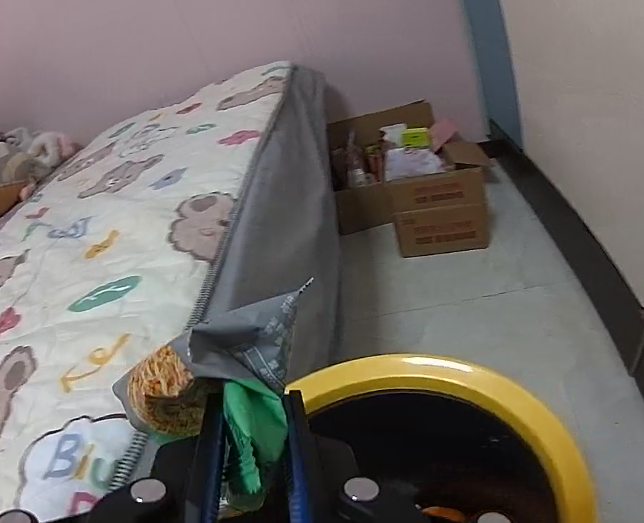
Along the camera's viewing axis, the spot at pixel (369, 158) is 1591 millimeters out.
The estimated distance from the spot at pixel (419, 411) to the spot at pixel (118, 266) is 423 millimeters.
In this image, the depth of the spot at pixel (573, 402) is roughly 792 millimeters.
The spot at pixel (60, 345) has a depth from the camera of 421 millimeters.
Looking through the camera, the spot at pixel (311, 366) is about 589 millimeters away.
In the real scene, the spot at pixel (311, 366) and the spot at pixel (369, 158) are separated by 1145 millimeters, point to point.
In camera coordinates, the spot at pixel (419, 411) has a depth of 328 millimeters.
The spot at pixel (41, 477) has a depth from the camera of 265 millimeters.
